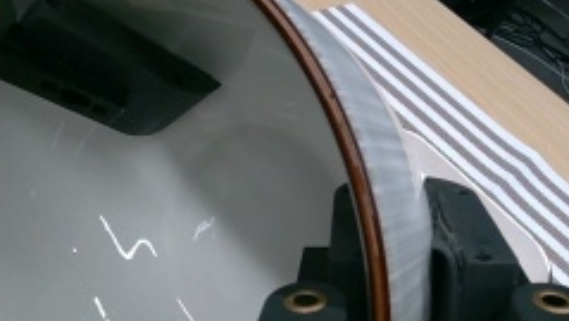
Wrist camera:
Report the depth value at the surface at (384, 279). Reply in plain English.
Answer:
Roughly 6.6 cm.
From where the camera is, is the surface at (32, 219) the more distant one compared to the surface at (158, 34)?
Answer:
Yes
Find the real distance, not the image one, between the surface at (463, 319) and the surface at (384, 279). Reply in plain English.
Answer:
Around 1.4 cm.
What's the range from the camera to the surface at (282, 312)? Reply in plain English.
Answer:
That's 6.6 cm.
Compare the surface at (32, 227) with the surface at (463, 319): which one is closer to the camera? Reply in plain English.
Answer:
The surface at (463, 319) is nearer the lens.
distance from the surface at (282, 312) to the surface at (32, 219)? Reply in plain English.
Answer:
Around 11.3 cm, point to point.
How far does the camera sit from the surface at (444, 315)? Reply in plain English.
Answer:
The depth is 7.2 cm.
